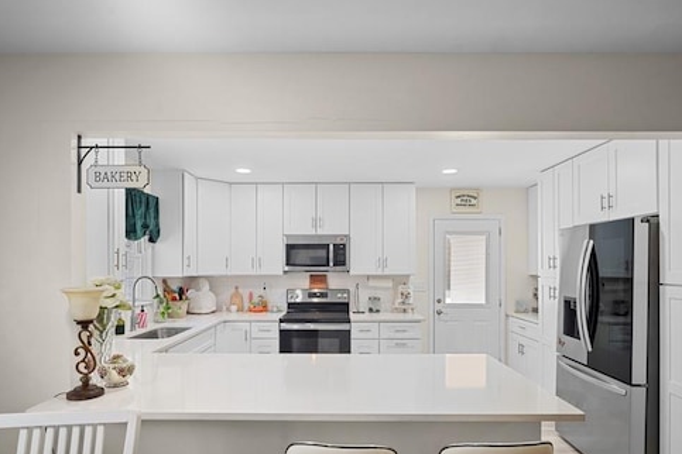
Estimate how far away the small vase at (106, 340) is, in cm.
238.5
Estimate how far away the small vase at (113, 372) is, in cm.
232.6
